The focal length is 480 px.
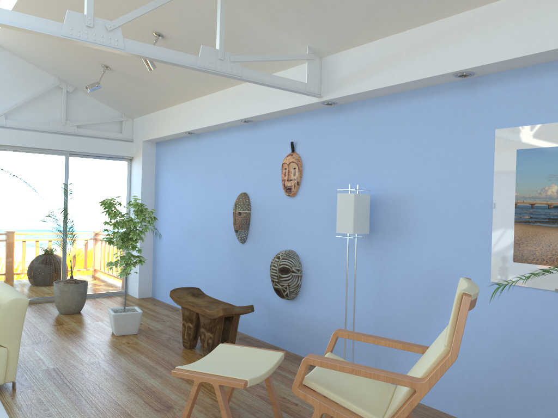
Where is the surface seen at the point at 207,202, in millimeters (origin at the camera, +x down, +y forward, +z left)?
(-80, 5688, 837)

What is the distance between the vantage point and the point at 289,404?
326 centimetres

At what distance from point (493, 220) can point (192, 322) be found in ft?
8.94

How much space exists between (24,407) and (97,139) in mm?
4275

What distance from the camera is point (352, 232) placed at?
3.55 m

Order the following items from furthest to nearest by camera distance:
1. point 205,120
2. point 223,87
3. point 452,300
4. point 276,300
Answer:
point 205,120
point 223,87
point 276,300
point 452,300

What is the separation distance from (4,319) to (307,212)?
8.09 feet

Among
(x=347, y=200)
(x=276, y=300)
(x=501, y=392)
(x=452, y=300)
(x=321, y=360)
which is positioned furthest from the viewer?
(x=276, y=300)

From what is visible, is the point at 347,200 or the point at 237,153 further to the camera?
the point at 237,153

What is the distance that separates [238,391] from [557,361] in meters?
2.04

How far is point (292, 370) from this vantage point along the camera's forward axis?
3939mm

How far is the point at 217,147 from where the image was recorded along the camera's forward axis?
18.2 feet

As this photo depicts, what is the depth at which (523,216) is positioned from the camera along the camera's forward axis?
2.82 metres

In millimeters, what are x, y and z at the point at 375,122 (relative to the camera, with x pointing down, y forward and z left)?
(-670, 3722, -741)

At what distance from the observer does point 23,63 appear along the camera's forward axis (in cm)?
615

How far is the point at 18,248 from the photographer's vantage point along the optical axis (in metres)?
6.13

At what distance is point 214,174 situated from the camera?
557 centimetres

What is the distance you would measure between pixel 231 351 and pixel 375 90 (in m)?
2.07

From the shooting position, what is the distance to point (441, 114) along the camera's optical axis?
10.7 feet

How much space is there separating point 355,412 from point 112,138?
18.3 feet

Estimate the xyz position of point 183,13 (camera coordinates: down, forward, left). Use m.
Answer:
(-1.60, 3.93, 0.77)

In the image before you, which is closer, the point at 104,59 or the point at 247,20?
the point at 247,20

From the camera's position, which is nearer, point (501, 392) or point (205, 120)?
point (501, 392)
